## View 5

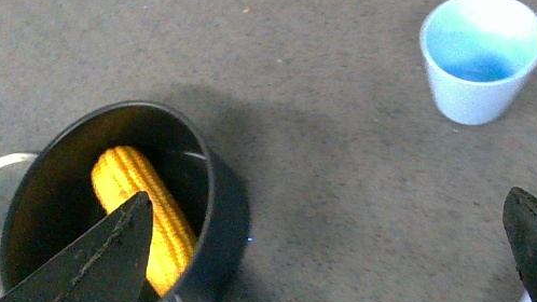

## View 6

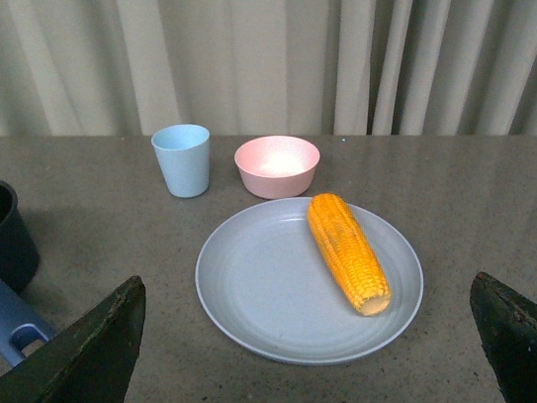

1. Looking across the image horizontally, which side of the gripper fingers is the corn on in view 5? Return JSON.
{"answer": "left"}
